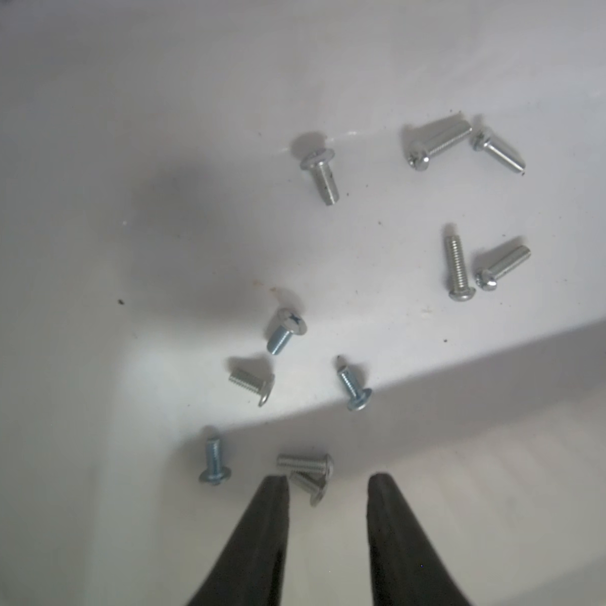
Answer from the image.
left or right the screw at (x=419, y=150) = right
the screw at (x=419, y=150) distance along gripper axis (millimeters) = 55
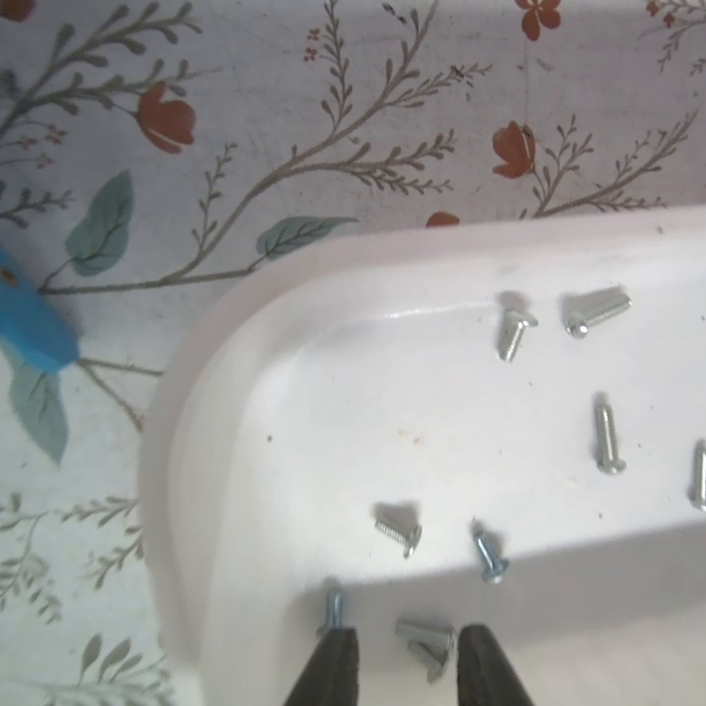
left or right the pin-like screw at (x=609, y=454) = right
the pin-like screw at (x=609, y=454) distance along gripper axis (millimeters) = 70
